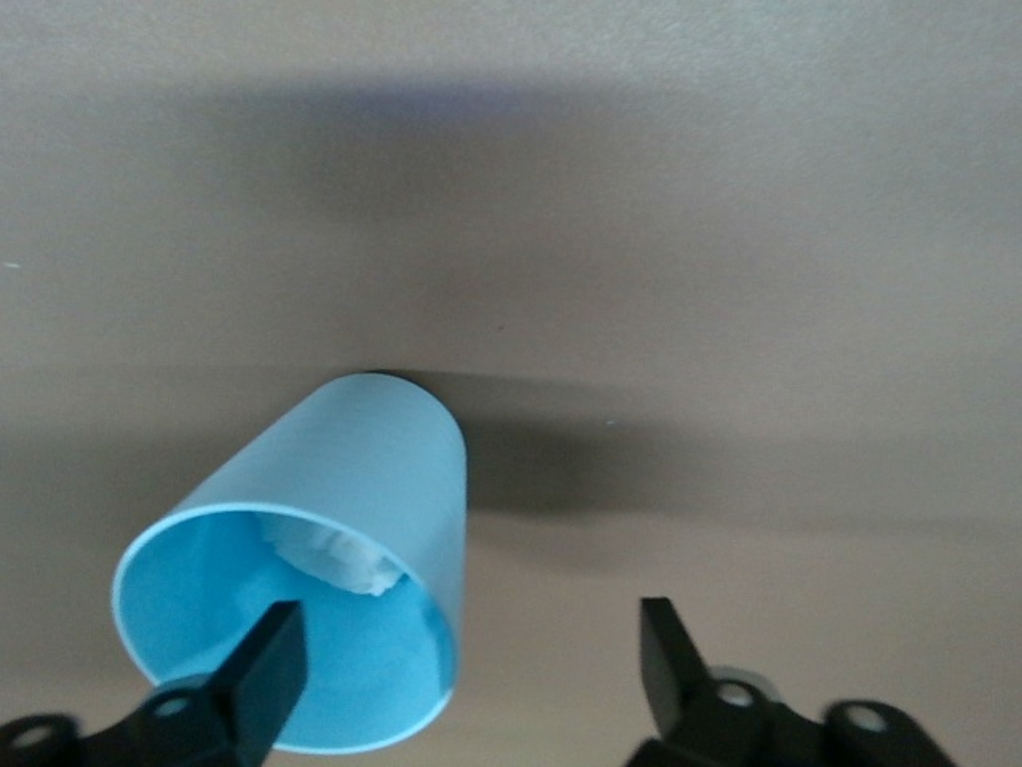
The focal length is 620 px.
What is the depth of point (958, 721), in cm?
24.6
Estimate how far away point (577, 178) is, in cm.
16.3
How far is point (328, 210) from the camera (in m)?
0.17
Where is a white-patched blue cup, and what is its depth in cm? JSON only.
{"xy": [356, 475], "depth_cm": 13.7}
